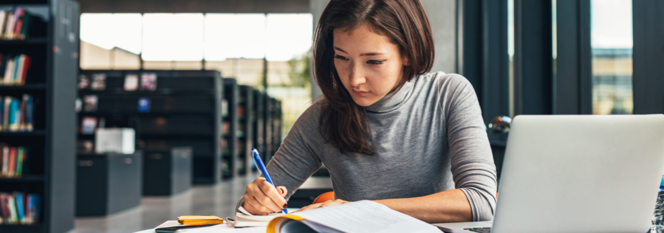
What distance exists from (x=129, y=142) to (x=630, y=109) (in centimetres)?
491

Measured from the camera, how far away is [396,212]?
79 centimetres

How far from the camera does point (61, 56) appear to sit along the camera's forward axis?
149 inches

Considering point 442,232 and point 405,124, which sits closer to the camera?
point 442,232

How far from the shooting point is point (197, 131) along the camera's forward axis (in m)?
7.73

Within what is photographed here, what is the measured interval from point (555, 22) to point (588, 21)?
0.16 metres

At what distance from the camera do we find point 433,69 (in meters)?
3.39

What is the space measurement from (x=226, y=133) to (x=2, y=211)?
486 centimetres

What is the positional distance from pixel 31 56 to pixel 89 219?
1584mm

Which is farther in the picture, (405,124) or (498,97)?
(498,97)

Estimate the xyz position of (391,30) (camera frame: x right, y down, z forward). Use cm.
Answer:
(13, -19, 106)

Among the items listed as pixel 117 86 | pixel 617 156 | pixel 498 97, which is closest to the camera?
pixel 617 156

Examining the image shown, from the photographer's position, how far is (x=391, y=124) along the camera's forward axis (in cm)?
119

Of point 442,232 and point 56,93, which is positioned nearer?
point 442,232

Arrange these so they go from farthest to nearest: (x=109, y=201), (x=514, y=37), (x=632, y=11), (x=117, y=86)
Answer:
(x=117, y=86) > (x=109, y=201) > (x=514, y=37) > (x=632, y=11)

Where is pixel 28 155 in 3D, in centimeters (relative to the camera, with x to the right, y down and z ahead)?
(-239, 30, 372)

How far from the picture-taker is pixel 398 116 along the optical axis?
1.20 m

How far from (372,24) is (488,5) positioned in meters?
2.59

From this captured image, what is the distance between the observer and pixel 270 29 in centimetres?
1281

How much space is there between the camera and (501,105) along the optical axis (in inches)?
131

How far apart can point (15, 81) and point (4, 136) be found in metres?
0.48

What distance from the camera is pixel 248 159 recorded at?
931cm

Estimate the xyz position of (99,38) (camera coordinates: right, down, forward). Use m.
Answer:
(-6.17, -2.09, 12.55)
